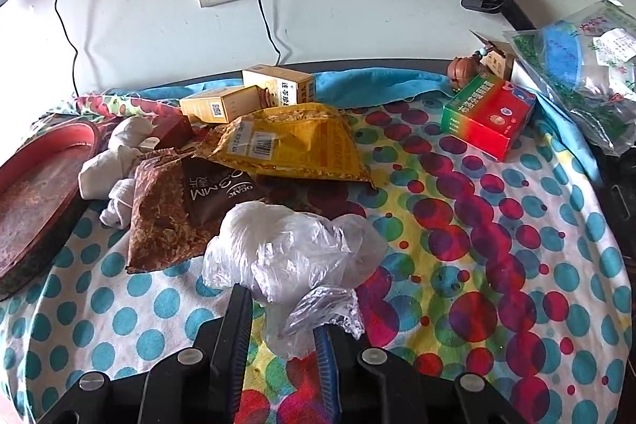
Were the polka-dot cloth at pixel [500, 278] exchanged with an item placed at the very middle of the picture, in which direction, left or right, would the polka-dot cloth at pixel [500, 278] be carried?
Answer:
Left.
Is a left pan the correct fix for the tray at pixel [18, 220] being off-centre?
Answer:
Yes.
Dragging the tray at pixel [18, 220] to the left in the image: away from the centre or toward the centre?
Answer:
Away from the centre.
